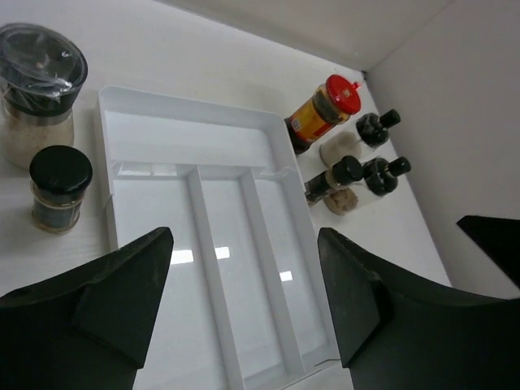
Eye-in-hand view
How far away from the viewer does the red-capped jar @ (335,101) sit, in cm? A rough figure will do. 44
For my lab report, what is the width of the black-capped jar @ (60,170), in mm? 39
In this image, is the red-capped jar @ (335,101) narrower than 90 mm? Yes
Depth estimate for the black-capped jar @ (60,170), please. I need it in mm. 231
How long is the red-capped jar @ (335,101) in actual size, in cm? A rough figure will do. 12
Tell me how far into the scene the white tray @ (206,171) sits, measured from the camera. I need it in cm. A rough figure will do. 40
